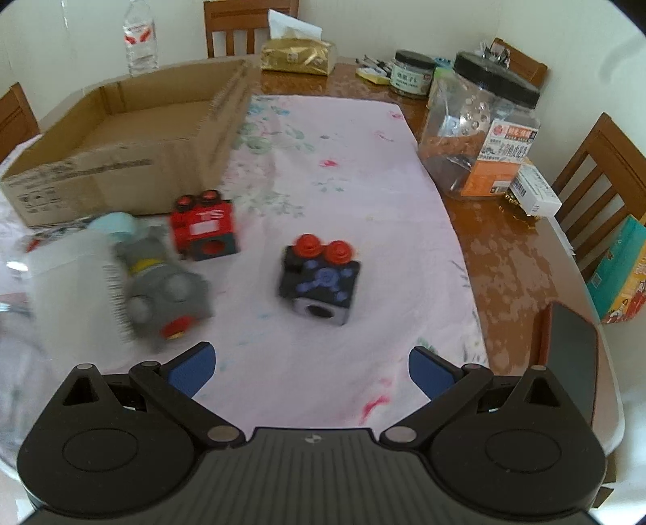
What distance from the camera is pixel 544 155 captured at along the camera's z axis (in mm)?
814

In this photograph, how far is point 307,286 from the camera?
17.9 centimetres

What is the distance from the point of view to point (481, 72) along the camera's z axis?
0.18 metres

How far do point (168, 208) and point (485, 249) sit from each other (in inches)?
11.16

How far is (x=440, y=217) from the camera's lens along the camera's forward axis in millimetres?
258

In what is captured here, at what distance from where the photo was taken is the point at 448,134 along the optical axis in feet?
0.83

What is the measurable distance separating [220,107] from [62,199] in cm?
17.4

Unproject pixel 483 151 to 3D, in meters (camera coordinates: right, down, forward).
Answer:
(0.156, -0.114, 0.224)

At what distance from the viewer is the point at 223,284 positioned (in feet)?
0.68

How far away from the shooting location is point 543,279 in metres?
0.23

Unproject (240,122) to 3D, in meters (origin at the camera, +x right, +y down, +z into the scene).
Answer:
(-0.085, -0.182, 0.315)

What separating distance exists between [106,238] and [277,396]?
0.14 meters

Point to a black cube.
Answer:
(319, 282)

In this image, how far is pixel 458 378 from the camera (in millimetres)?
88

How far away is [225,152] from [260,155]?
0.04m

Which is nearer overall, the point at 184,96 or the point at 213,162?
the point at 213,162

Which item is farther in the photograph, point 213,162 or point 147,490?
point 213,162

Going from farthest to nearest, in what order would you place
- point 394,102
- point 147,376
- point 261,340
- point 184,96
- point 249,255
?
1. point 394,102
2. point 184,96
3. point 249,255
4. point 261,340
5. point 147,376
